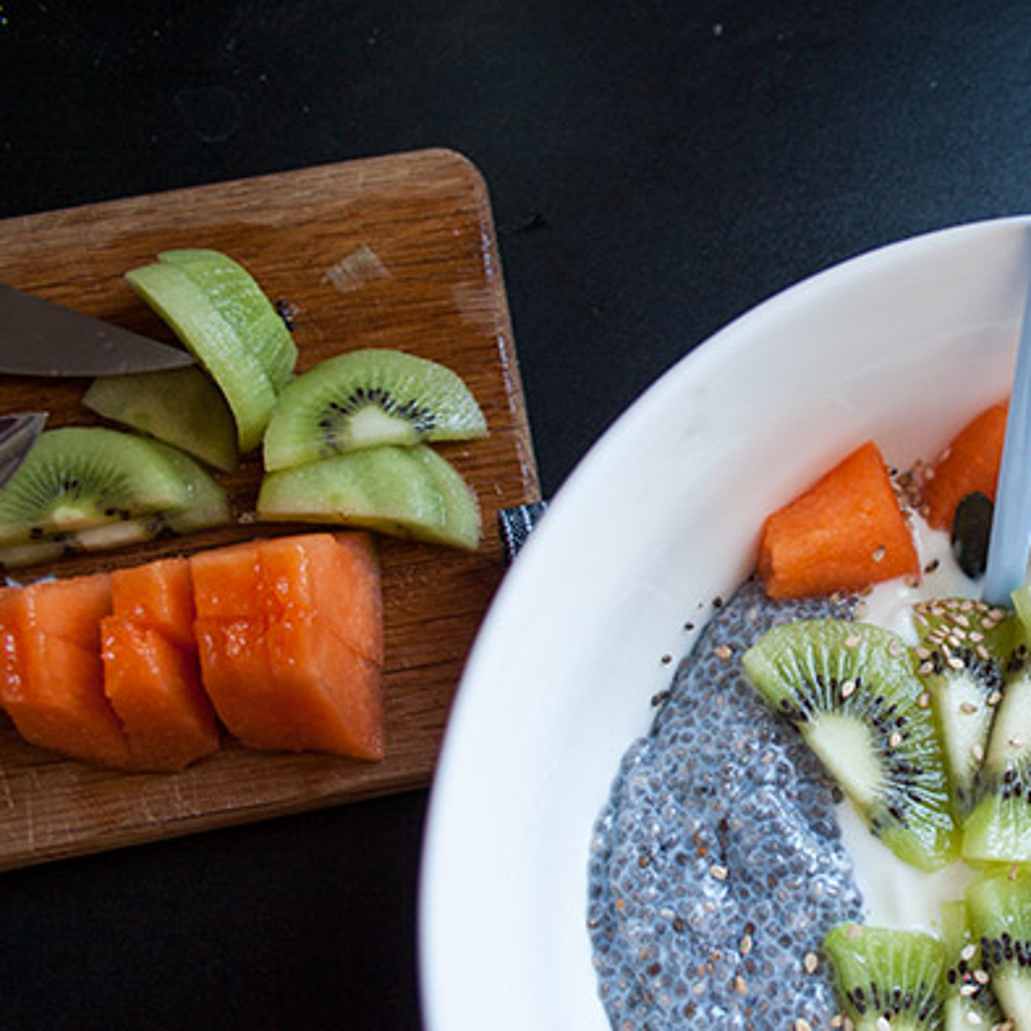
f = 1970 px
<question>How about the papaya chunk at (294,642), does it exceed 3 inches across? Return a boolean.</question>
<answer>false</answer>
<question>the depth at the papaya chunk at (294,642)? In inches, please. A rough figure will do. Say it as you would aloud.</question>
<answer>sixteen inches</answer>
